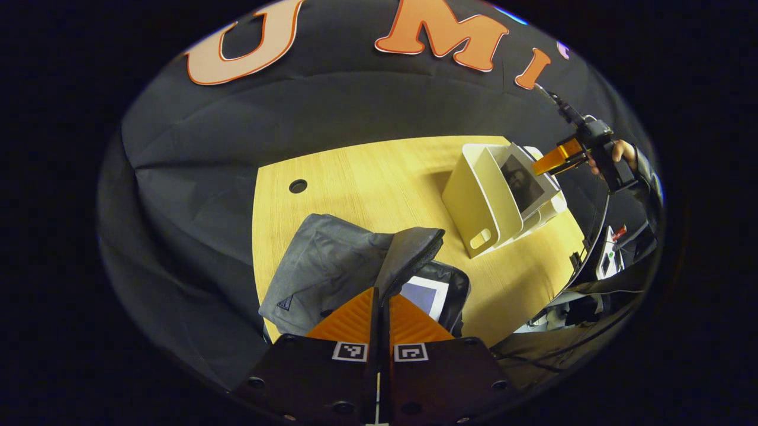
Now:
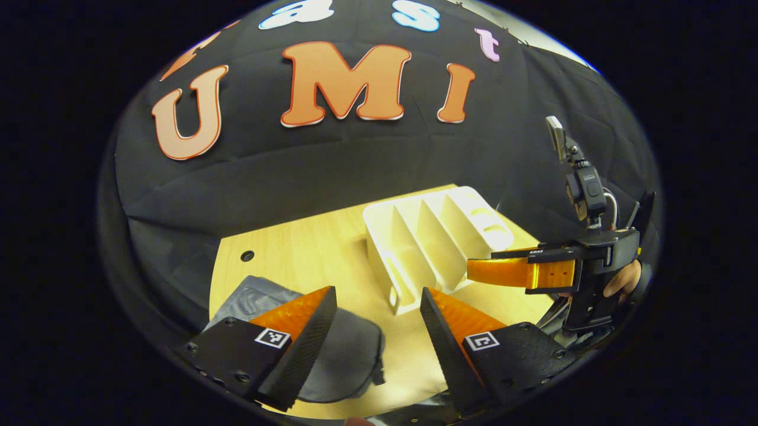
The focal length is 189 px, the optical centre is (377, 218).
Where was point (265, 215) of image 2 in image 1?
[320, 141]
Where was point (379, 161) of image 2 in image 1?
[455, 103]
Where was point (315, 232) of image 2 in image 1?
[380, 163]
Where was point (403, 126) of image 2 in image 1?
[487, 79]
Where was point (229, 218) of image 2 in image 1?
[275, 142]
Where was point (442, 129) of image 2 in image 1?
[514, 91]
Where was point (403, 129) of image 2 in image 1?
[486, 81]
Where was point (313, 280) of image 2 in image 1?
[387, 215]
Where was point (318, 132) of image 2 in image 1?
[410, 63]
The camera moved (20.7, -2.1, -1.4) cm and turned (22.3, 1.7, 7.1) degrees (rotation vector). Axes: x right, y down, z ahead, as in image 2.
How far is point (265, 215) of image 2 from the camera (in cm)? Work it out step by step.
In image 1: (320, 141)
Lens distortion: too large to triangulate
Estimated depth: about 64.2 cm
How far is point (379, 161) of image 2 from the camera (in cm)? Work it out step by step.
In image 1: (455, 103)
Lens distortion: too large to triangulate
Estimated depth: about 68.2 cm
